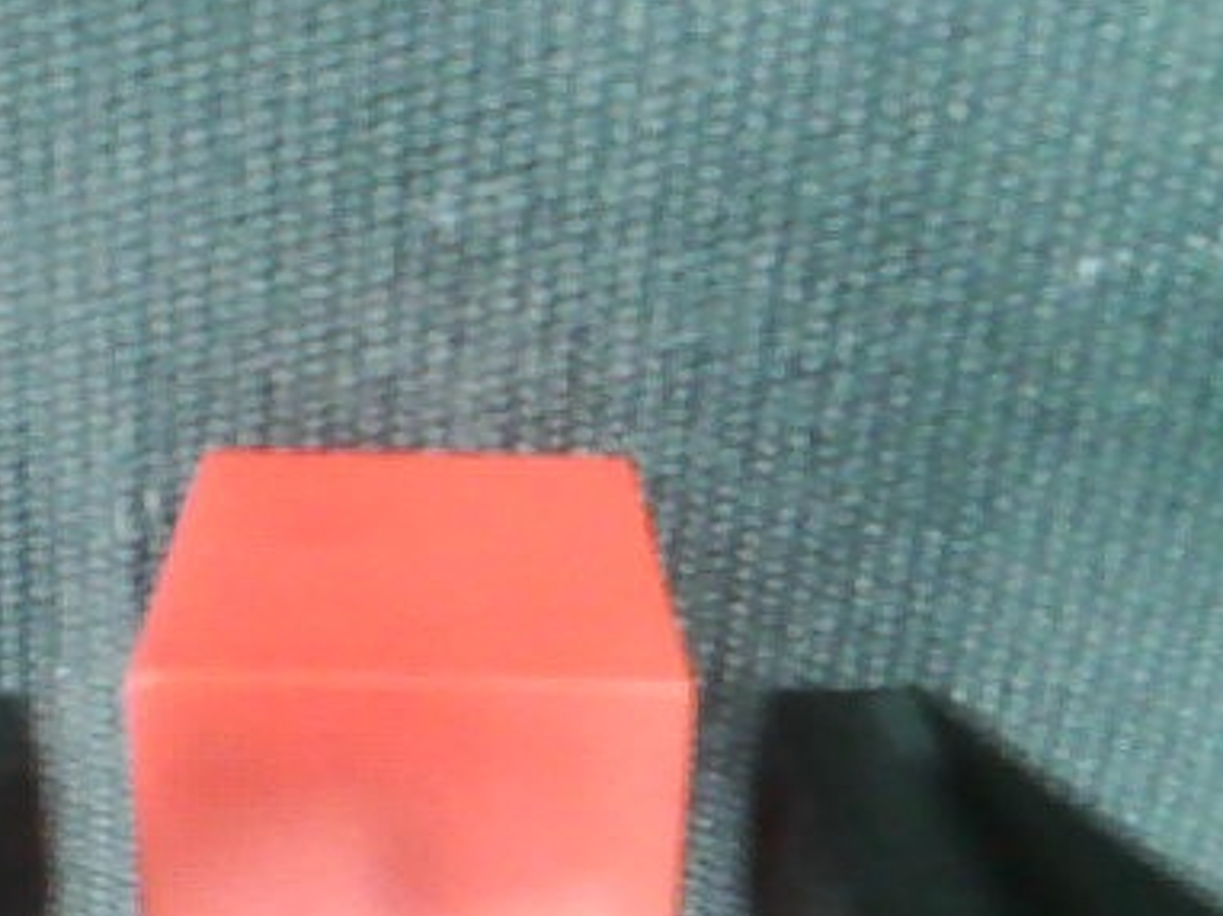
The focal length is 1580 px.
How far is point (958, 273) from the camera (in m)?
0.113
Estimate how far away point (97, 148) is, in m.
0.113
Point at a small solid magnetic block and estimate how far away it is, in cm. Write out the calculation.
Location: (417, 696)
Edge pixels: (136, 775), (686, 792)
Size in the image = sqrt((686 - 136)^2 + (792 - 775)^2) = 550 px
Actual size ≈ 3.2 cm
Depth = focal length * actual size / size in the image = 1580 * 3.2 / 550 = 9.2 cm
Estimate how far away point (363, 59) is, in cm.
11.0
